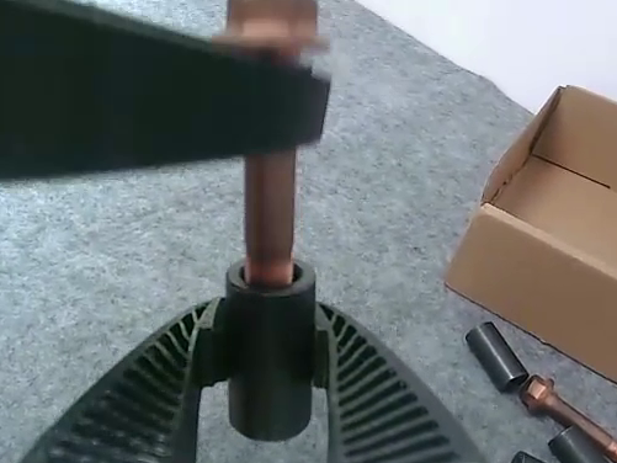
Find the depth of the point at [74, 207]. Report lengths in centimetres.
Answer: 34.7cm
Tell me which of the black sleeve at pixel [267, 351] and the point at [451, 3] sits nearer to the lens.
Answer: the black sleeve at pixel [267, 351]
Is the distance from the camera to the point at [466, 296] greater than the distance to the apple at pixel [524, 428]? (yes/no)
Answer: no apple in this image
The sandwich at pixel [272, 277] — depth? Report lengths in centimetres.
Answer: not in this picture
Range to the point at [404, 450]? Report lengths in centimetres.
Answer: 8.5cm
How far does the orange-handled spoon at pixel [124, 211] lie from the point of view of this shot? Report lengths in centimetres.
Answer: not in the image
